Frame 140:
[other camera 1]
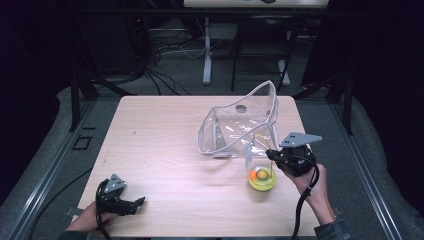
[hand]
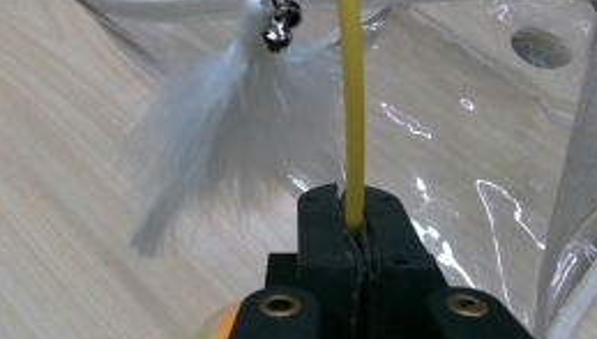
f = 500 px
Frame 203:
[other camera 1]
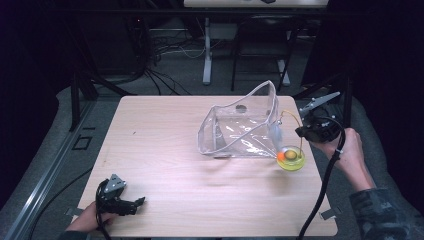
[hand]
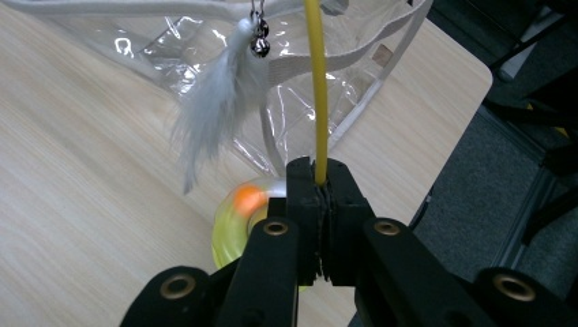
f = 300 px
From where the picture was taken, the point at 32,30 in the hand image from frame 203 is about 32.0 centimeters away.
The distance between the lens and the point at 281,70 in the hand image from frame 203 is 18.5 centimeters.
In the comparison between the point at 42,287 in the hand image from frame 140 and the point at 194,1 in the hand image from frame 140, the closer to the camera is the point at 194,1 in the hand image from frame 140.
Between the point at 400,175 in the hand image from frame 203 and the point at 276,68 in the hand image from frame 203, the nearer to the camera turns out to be the point at 276,68 in the hand image from frame 203.
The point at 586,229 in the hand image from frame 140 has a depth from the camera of 30.3 centimeters.
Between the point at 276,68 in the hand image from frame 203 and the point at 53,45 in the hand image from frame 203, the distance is 29.4 centimeters.
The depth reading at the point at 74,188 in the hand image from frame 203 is 28.6 centimeters.
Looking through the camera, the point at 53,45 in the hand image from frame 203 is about 32.0 centimeters away.
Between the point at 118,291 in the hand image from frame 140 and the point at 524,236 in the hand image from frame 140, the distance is 24.2 centimeters.
